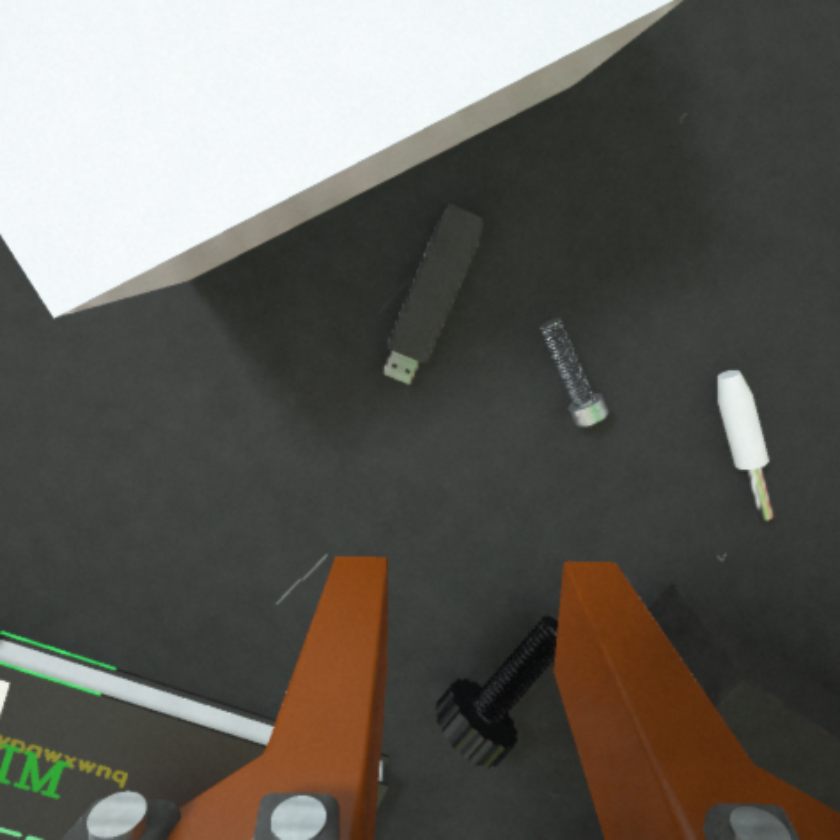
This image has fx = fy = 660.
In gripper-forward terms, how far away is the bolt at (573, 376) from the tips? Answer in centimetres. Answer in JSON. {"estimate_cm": 7.0}
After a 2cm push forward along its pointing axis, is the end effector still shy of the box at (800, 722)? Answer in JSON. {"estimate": true}
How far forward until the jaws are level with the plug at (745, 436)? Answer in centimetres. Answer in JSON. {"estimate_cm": 7.2}
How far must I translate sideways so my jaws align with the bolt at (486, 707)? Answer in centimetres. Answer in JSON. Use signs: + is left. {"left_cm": -1.0}
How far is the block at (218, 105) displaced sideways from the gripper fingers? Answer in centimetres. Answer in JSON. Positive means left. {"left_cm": 3.7}
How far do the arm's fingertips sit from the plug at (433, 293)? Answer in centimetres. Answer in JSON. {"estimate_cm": 8.4}
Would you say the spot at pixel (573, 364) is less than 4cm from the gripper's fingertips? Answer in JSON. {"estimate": false}
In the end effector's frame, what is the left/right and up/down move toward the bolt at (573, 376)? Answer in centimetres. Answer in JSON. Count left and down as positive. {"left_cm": -3.0, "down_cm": -2.5}
